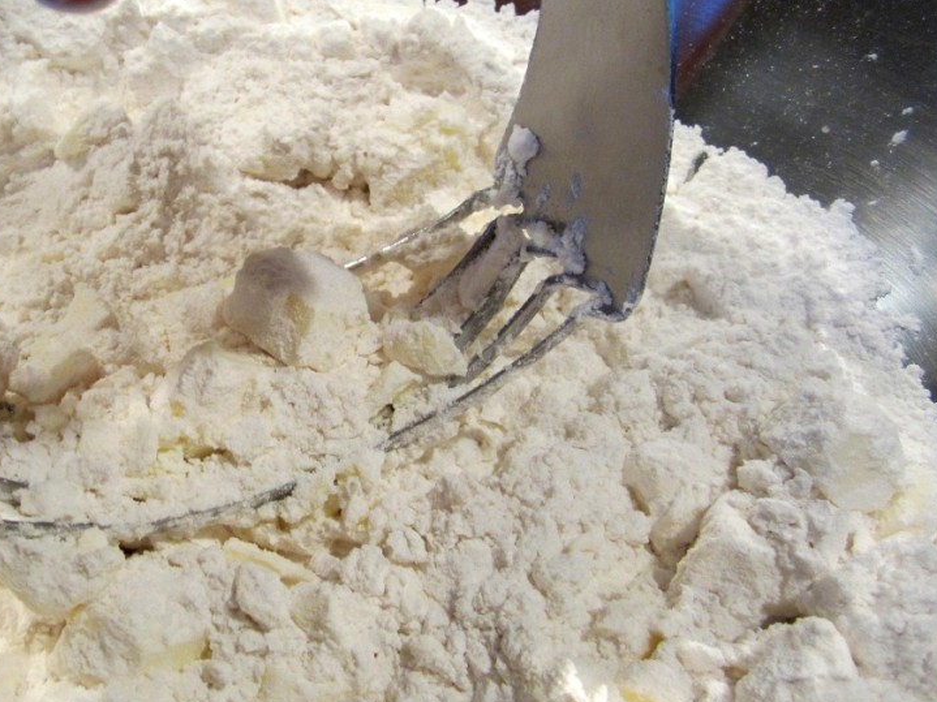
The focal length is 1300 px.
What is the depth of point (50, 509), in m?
0.175
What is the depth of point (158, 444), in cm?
18.3
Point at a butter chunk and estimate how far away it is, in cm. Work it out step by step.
Location: (137, 627)
Edges: (52, 663), (206, 595)
Span in the image = sqrt((206 - 52)^2 + (663 - 595)^2) = 168 px
Actual span ≈ 2.2 cm
Depth = focal length * actual span / span in the image = 1300 * 2.2 / 168 = 17.0 cm
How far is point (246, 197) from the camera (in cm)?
21.2
